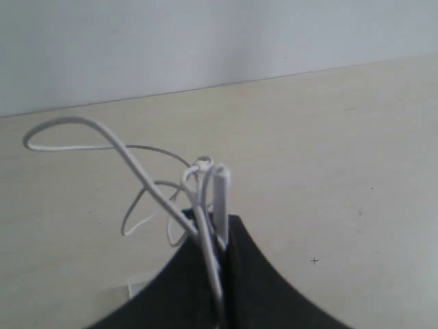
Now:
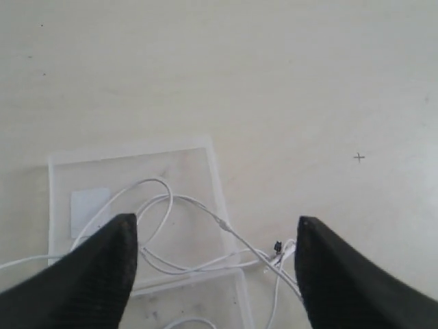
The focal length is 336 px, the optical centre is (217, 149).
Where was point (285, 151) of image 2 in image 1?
hidden
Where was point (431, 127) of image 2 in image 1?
[367, 235]
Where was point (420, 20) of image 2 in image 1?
[352, 158]
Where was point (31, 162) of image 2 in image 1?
[96, 285]
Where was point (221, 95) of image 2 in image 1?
hidden
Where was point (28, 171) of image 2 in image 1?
[95, 291]
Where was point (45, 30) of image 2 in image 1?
[100, 193]
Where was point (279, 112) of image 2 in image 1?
[259, 233]
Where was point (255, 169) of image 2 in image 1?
hidden
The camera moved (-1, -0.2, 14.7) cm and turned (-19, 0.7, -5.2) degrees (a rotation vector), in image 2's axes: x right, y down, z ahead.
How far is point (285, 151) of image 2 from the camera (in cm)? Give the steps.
In image 1: hidden, so can't triangulate
Depth by eye ≈ 27.1 cm
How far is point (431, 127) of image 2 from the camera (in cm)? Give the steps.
In image 1: (367, 235)
Lens distortion: small
Without the rotation = (367, 235) rotated by (19, -0.7, 5.2) degrees = (354, 134)
Disparity in x = 354 - 431 = -77 px
Pixels from centre = 354 - 217 = 137 px
Depth = (focal length × move right - pixels from centre × move ahead) / disparity = (336 × (-1) - 137 × 14.7) / (-77) = (-336 - 2013.9) / (-77) = -2349.9 / (-77) = 30.5 cm
